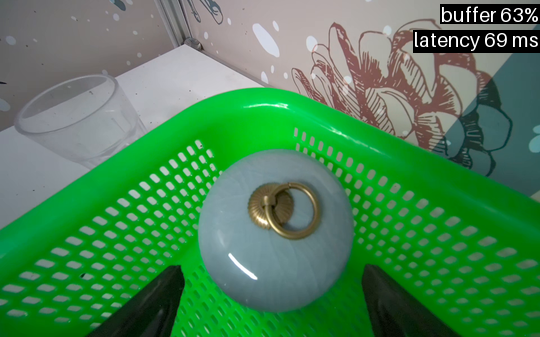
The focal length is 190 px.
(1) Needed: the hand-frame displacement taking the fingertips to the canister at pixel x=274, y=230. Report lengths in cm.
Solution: right 0.1 centimeters / up 3.2 centimeters / back 0.4 centimeters
